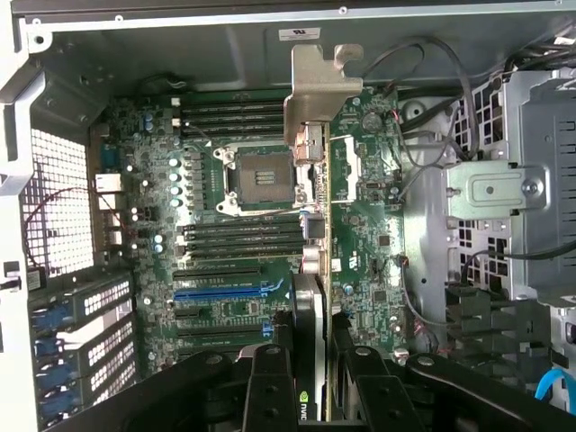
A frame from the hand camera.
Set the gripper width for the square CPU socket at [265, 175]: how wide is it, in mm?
around 56 mm

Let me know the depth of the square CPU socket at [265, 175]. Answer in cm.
around 36.5 cm

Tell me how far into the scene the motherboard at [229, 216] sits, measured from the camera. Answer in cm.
around 36.6 cm

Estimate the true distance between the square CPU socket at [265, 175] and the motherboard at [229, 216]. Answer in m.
around 0.056 m

